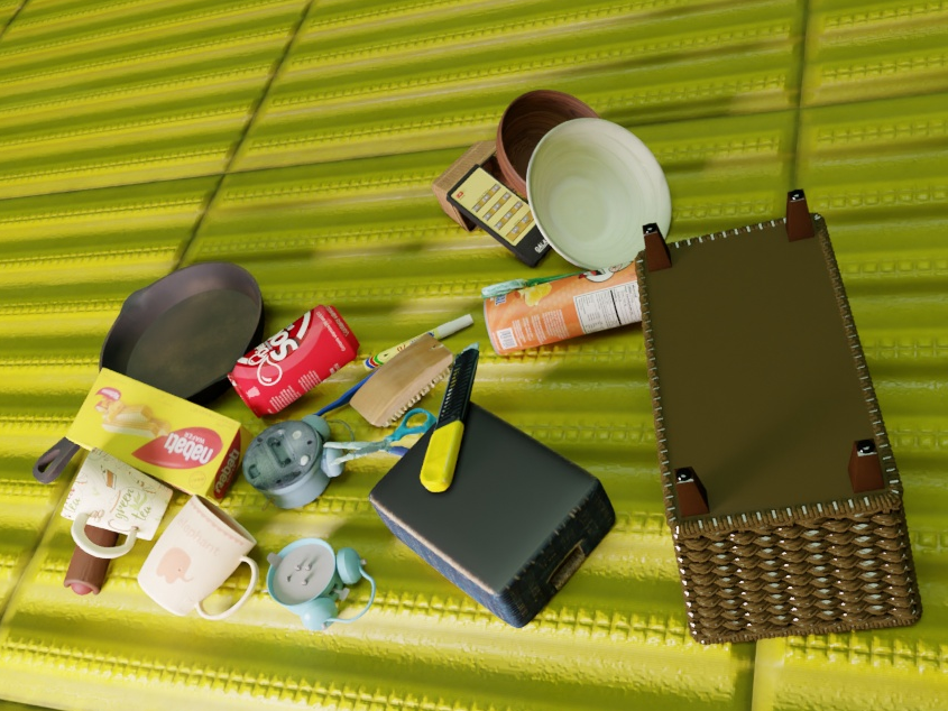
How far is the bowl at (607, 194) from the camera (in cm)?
113.4
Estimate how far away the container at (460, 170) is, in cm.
126.1
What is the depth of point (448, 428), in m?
0.973
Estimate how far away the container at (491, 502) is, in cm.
95.9
